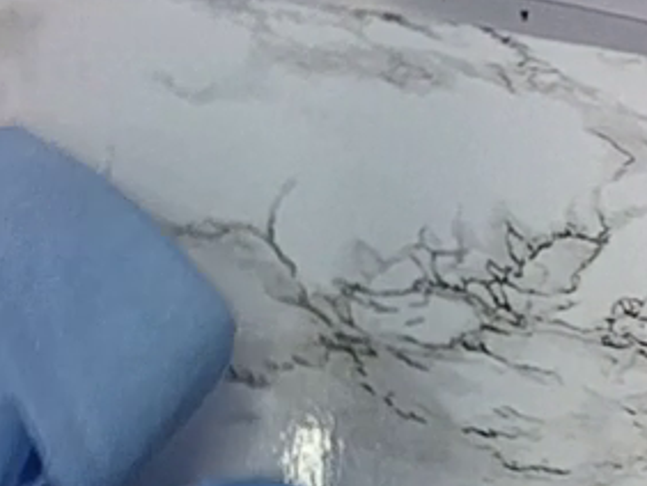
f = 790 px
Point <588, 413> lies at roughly 195 mm from the camera.
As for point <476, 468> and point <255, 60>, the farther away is point <255, 60>.
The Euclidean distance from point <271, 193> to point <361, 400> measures 62 mm.
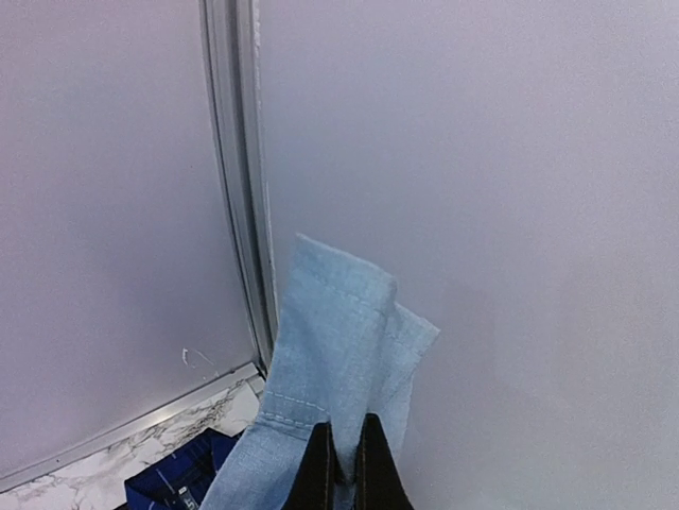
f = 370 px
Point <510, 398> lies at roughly 154 mm from the camera.
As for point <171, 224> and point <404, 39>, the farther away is point <171, 224>.
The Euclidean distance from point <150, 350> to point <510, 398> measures 394 mm.
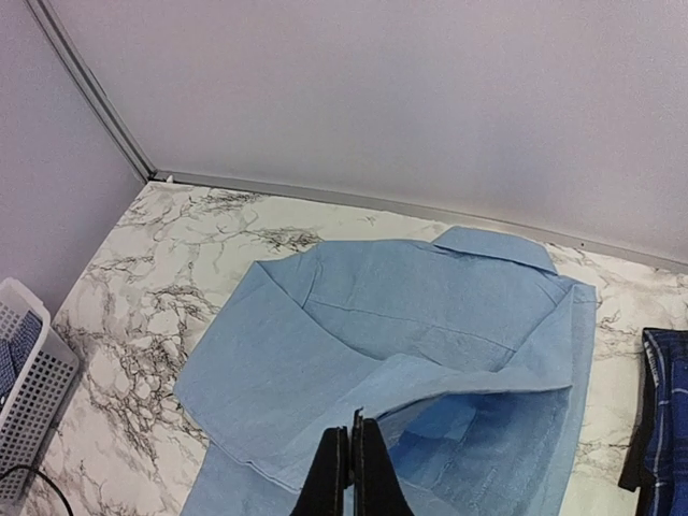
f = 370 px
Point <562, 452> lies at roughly 262 mm from the camera.
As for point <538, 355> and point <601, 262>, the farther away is point <601, 262>.
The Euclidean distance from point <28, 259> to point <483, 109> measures 751 mm.
